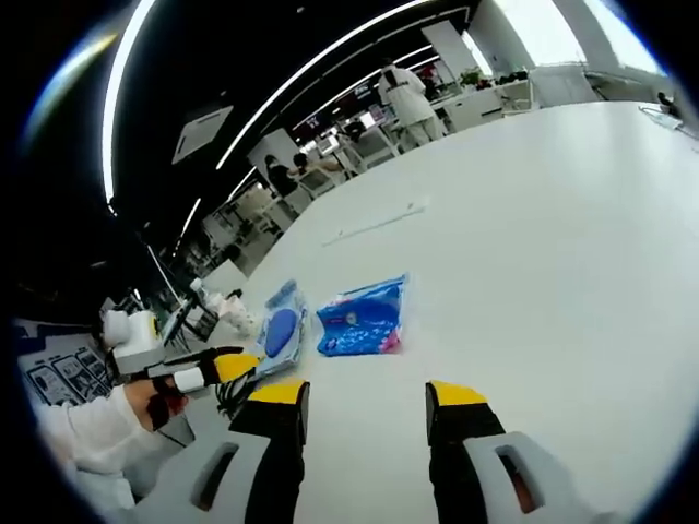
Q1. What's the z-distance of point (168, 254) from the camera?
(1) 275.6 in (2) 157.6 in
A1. (2)

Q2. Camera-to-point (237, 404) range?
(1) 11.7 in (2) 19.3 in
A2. (1)

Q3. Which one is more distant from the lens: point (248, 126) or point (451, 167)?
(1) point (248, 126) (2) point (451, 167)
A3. (1)

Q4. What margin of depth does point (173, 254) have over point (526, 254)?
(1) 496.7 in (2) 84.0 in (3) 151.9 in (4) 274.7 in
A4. (3)

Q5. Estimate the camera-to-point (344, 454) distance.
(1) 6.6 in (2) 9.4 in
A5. (1)

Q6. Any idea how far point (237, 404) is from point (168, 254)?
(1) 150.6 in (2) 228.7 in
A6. (2)

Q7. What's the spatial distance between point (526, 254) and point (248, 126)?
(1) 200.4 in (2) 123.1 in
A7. (1)

